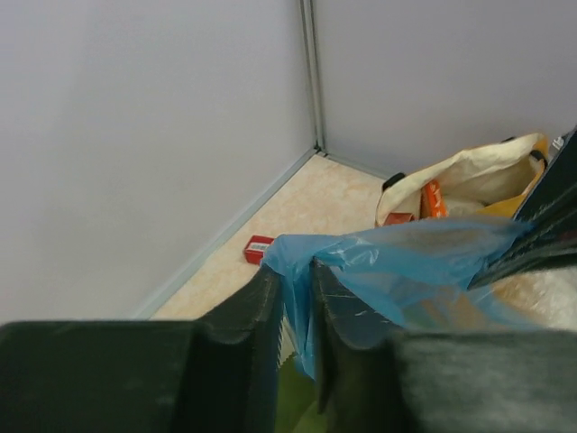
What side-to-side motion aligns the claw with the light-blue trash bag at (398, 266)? 49 mm right
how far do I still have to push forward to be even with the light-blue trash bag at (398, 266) About 8 mm
